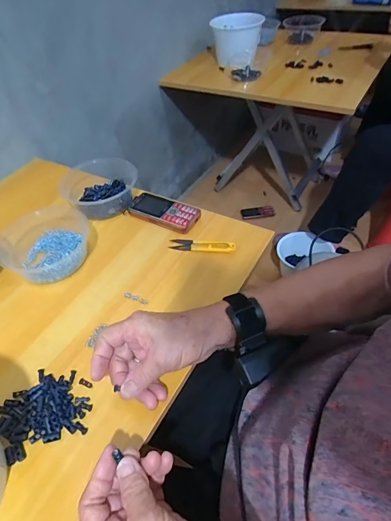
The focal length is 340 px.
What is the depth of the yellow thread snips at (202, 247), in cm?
55.0
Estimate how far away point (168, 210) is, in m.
0.600
